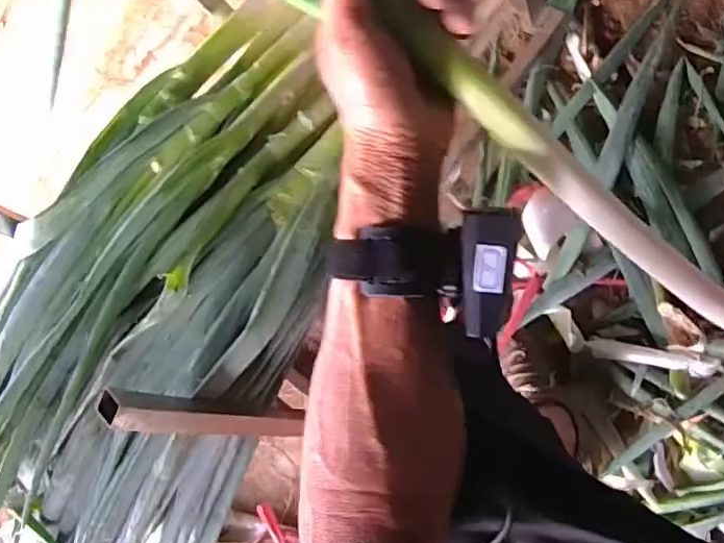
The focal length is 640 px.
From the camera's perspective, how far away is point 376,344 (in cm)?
33.0

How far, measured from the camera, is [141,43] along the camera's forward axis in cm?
136.4

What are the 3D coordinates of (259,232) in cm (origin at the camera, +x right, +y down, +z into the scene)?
(-10.3, -3.5, 62.8)

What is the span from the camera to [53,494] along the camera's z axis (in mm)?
624

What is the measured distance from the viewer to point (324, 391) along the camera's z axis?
1.123ft

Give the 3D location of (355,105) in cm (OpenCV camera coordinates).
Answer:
(-0.5, -8.4, 32.4)

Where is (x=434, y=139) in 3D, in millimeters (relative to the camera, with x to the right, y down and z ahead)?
(38, -70, 337)

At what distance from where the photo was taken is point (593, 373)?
768 mm

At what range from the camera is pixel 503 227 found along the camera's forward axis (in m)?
0.35

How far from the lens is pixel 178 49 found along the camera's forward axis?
1.31m

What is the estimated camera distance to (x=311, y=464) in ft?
1.10

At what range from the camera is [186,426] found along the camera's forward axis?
0.64 metres
